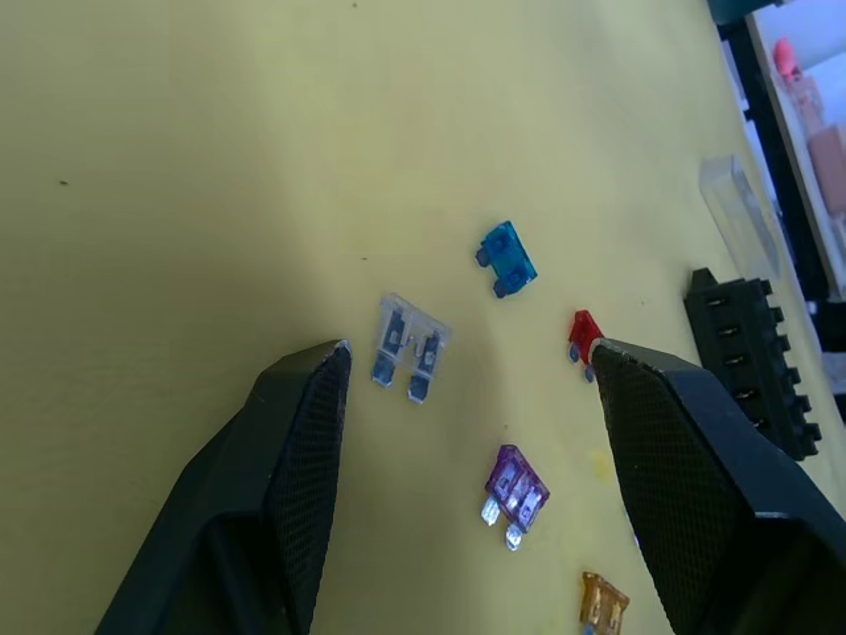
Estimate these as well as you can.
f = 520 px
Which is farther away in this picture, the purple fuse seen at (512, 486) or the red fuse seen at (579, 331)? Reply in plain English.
Of the purple fuse seen at (512, 486) and the red fuse seen at (579, 331), the more distant from the viewpoint is the red fuse.
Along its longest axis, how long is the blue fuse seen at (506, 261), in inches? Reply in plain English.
Judging from the image, the blue fuse seen at (506, 261) is about 0.7 inches long.
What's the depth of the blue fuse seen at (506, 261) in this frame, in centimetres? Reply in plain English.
The blue fuse seen at (506, 261) appears at a camera distance of 13.7 centimetres.
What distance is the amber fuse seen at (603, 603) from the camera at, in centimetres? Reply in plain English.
The amber fuse seen at (603, 603) lies at roughly 13.5 centimetres from the camera.
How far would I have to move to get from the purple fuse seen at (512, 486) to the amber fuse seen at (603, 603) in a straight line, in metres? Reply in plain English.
The 3D distance between the purple fuse seen at (512, 486) and the amber fuse seen at (603, 603) comes to 0.047 metres.
